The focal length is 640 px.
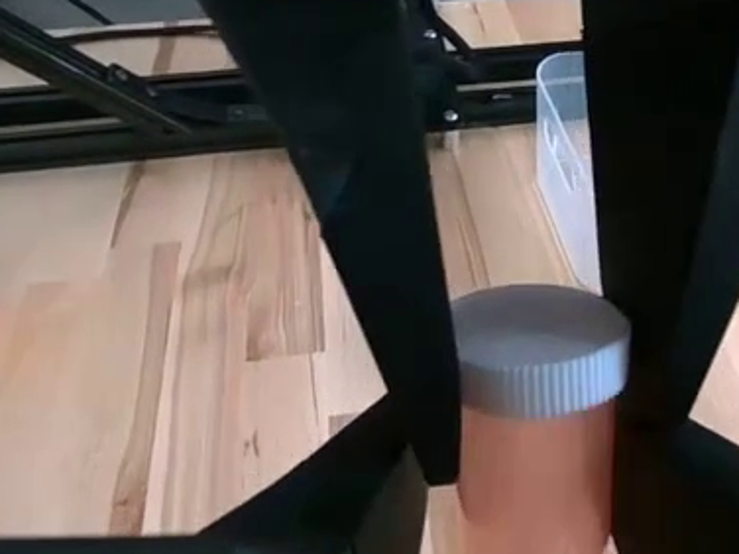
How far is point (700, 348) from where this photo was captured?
0.08 meters

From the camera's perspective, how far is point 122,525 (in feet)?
0.99

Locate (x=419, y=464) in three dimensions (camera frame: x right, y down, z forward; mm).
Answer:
(7, 25, 85)

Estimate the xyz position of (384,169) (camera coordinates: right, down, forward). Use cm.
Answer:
(0.2, -1.0, 6.1)

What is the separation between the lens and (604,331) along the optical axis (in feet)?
0.28

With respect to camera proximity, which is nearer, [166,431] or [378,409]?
[378,409]

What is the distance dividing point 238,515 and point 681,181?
0.211 feet

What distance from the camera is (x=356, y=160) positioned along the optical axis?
2.40 inches

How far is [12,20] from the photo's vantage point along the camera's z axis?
0.40m

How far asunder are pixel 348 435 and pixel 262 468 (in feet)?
0.81

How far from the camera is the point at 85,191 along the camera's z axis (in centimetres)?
44.9

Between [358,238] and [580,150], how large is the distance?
1.326 ft

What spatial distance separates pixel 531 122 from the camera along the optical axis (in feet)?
1.50

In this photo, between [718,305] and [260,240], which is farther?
[260,240]

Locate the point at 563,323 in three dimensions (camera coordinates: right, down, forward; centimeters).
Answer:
(2.7, 0.7, 8.7)

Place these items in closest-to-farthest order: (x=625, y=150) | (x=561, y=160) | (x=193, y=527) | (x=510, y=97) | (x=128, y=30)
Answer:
1. (x=625, y=150)
2. (x=193, y=527)
3. (x=561, y=160)
4. (x=510, y=97)
5. (x=128, y=30)

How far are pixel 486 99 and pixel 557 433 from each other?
0.41 m

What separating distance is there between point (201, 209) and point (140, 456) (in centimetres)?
16.8

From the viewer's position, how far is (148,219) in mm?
428

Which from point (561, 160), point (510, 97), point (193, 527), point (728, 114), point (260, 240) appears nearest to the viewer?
point (728, 114)

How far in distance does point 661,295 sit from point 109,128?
17.38 inches

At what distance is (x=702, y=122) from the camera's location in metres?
0.07
